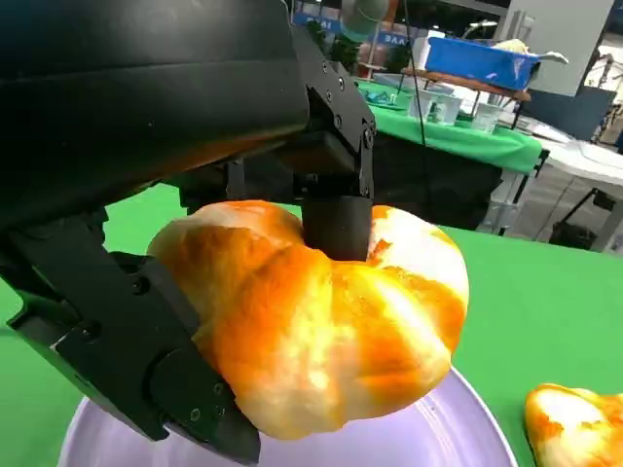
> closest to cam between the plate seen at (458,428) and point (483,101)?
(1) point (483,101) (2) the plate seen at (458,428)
(2) the plate seen at (458,428)
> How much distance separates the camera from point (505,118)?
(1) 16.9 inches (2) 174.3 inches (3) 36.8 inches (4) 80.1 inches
(3) 36.8 inches
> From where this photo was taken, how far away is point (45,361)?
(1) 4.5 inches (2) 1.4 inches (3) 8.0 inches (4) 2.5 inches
(3) 8.0 inches
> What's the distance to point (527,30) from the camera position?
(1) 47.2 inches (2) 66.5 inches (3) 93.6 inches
(1) 47.2 inches
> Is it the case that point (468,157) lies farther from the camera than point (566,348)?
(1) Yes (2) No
(1) Yes
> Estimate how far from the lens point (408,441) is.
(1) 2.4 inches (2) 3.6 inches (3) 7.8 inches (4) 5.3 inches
(3) 7.8 inches
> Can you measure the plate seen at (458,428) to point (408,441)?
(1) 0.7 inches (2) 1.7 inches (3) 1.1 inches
(3) 1.1 inches
